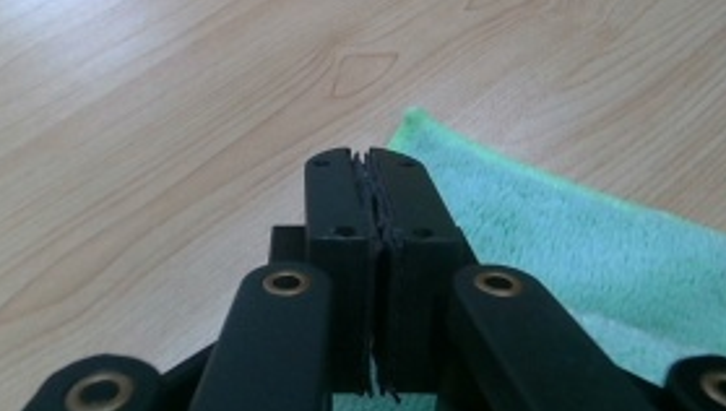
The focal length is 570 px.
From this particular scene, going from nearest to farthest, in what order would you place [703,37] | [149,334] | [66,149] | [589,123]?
[149,334] → [66,149] → [589,123] → [703,37]

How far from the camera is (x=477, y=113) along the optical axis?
197 millimetres

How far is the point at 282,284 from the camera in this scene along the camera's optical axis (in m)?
0.08

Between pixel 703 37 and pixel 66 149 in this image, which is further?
pixel 703 37

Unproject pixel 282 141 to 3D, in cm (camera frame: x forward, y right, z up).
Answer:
(18.5, -2.7, 2.1)

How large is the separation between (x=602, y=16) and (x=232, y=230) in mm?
165

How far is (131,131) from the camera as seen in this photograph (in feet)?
0.59

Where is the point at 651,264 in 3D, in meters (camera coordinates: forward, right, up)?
(0.171, 0.084, -0.017)

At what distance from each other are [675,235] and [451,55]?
0.310 ft

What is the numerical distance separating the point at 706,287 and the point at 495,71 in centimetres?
9.6

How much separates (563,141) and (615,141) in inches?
0.71

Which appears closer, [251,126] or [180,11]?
[251,126]

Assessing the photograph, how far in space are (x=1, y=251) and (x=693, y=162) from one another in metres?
0.22

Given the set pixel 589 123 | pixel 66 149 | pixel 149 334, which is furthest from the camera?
pixel 589 123

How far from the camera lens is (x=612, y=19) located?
225 mm

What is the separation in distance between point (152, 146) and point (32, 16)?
79 millimetres

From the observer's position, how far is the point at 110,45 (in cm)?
19.8

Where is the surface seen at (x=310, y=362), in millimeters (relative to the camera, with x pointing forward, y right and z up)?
(64, -6, -18)

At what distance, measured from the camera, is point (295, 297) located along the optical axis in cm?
7.6

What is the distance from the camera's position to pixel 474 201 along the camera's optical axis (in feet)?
0.58

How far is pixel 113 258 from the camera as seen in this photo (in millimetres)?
160

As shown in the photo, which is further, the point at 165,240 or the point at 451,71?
the point at 451,71

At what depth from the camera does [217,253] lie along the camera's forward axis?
0.16 meters
